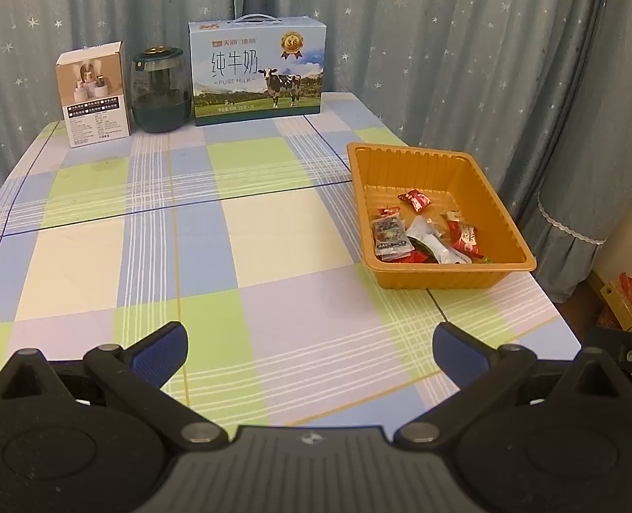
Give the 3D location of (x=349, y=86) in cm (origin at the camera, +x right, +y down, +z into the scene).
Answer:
(9.3, -46.7, 95.7)

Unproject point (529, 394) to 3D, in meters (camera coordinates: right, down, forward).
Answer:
(0.056, 0.037, 0.082)

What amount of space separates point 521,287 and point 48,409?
1.702ft

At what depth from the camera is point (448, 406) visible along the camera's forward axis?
6.9 centimetres

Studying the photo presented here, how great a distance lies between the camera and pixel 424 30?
0.899m

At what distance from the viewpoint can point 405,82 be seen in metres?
0.995

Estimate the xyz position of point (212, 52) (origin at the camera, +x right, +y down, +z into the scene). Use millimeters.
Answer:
(-197, -384, 615)

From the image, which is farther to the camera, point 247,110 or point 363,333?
point 247,110

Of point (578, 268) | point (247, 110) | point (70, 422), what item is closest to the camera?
point (70, 422)

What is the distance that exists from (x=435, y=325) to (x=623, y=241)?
1483 millimetres

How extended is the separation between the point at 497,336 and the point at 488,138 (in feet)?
3.429

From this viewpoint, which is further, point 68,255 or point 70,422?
point 68,255

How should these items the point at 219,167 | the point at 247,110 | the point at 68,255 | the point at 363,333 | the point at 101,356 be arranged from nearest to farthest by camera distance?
1. the point at 101,356
2. the point at 363,333
3. the point at 68,255
4. the point at 219,167
5. the point at 247,110

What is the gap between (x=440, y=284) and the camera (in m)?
0.429

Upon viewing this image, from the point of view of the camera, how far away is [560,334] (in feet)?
1.305

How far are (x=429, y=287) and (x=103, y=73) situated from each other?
0.668 metres

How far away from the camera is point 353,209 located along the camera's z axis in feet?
1.804

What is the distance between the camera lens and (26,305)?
14.27 inches

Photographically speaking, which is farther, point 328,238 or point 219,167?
point 219,167

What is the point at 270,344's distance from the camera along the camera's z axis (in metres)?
0.377

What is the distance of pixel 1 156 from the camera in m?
0.749

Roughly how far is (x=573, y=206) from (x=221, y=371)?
1354 mm

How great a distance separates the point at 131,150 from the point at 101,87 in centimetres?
14.5
